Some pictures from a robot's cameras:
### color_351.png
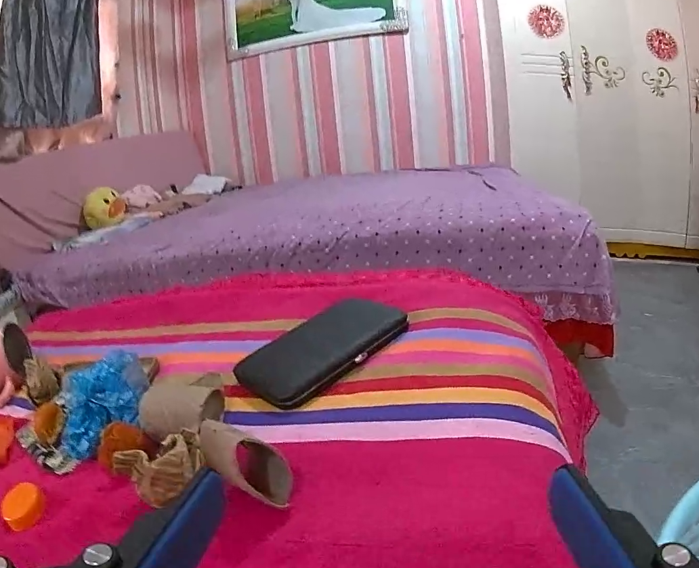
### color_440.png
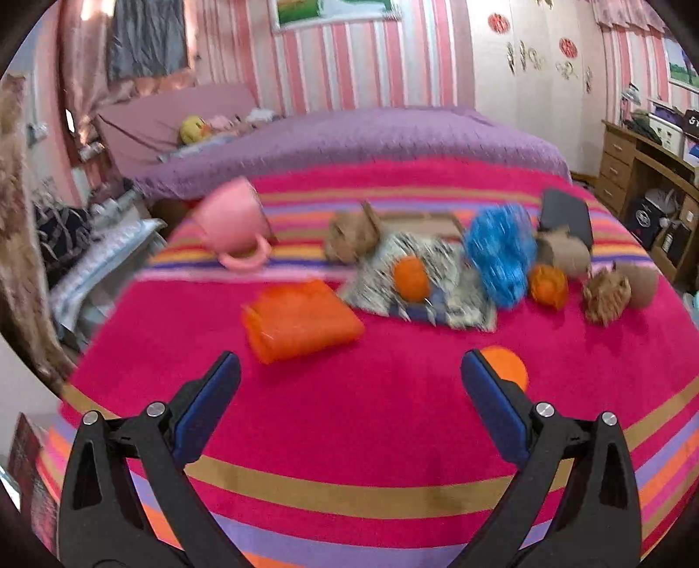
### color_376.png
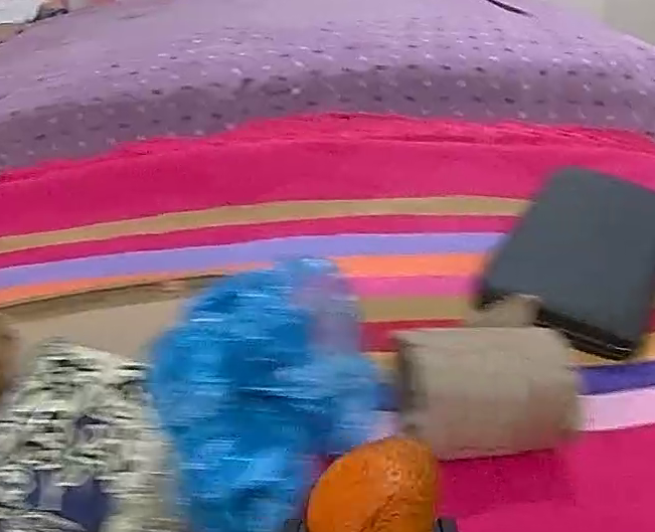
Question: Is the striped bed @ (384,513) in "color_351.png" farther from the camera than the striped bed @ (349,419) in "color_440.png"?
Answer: Yes

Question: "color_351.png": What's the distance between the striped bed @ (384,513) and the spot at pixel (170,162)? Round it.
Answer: 10 feet

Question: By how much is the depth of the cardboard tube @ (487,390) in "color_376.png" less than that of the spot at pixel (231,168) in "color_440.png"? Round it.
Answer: 3 feet

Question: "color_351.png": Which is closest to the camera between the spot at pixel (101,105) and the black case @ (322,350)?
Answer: The black case @ (322,350)

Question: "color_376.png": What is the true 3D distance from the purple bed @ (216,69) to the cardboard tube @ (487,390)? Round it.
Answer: 3 feet

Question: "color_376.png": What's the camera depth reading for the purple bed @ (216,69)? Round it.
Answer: 3 feet

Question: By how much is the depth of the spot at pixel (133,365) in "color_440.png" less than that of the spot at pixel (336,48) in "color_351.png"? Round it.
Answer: 8 feet

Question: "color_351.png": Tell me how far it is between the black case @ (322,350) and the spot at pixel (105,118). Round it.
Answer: 8 feet

